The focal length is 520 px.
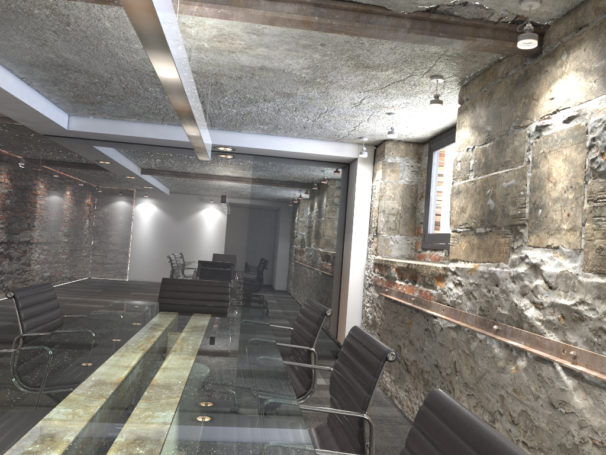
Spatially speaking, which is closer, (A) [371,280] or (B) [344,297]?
(A) [371,280]

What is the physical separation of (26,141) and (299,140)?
2.66 meters

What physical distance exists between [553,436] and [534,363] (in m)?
0.28

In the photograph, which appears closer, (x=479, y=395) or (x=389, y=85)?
(x=479, y=395)

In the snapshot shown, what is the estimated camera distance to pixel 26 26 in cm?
271

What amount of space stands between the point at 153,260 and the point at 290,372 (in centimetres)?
281

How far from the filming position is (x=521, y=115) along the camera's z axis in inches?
94.6

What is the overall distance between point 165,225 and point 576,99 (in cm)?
406

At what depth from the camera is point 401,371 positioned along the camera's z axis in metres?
3.77

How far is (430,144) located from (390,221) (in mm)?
764

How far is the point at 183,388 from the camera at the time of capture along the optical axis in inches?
58.0

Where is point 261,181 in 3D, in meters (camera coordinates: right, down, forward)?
(-0.42, -0.47, 5.33)

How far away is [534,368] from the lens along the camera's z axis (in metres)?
2.14

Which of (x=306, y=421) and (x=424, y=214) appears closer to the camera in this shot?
(x=306, y=421)

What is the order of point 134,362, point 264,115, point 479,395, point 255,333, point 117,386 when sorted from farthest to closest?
1. point 264,115
2. point 479,395
3. point 255,333
4. point 134,362
5. point 117,386

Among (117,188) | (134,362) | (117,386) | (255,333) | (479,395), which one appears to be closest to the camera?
(117,386)

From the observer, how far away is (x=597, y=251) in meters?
1.82

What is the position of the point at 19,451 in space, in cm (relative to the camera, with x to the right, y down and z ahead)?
(-53, 42, 98)

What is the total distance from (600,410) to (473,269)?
41.9 inches

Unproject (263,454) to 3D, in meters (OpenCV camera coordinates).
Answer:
(-0.08, 0.46, 1.05)

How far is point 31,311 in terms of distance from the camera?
244cm

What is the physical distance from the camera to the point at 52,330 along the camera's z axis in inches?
105

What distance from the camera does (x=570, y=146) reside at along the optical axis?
6.63 ft
